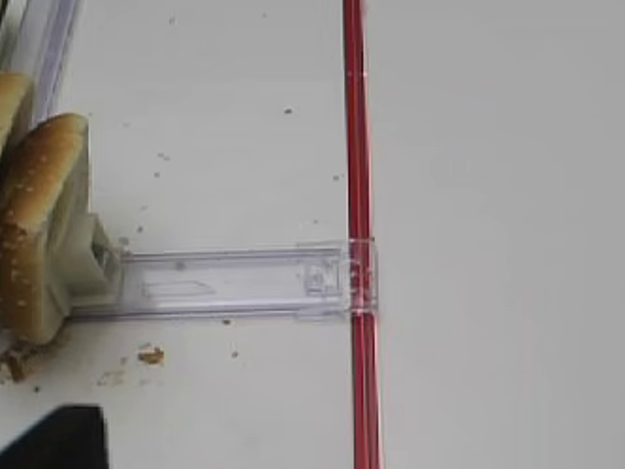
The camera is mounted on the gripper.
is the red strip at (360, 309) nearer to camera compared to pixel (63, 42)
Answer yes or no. Yes
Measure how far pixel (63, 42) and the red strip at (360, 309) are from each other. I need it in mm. 243 mm
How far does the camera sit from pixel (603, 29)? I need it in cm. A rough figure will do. 51 cm
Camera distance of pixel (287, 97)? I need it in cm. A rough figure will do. 49 cm
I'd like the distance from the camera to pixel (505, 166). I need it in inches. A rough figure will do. 18 in
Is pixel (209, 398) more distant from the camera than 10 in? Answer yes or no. Yes
